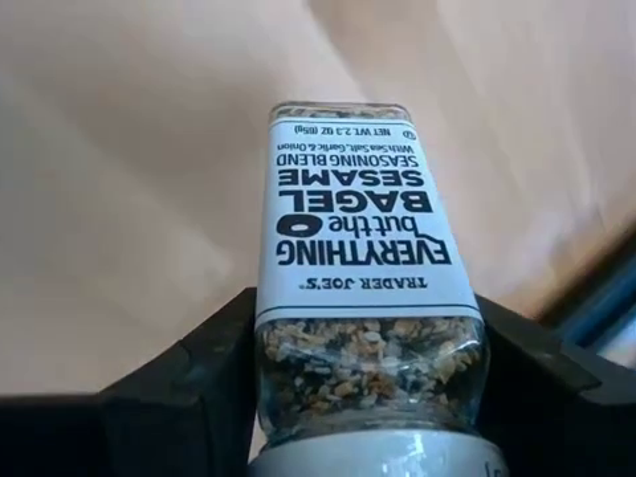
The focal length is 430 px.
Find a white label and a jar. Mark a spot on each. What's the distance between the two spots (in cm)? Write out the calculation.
White label: pixel (358, 257), depth ≈ 8.3 cm
Jar: pixel (372, 353), depth ≈ 7.1 cm
Offset in the image plane ≈ 1.5 cm
Depth offset = 8.3 − 7.1 = 1.2 cm
Straight-line distance = √(offset in the image plane² + depth offset²) = √(1.5² + 1.2²) = 1.9 cm
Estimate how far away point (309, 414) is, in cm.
7.0
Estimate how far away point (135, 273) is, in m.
0.184
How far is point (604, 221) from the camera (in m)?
0.304
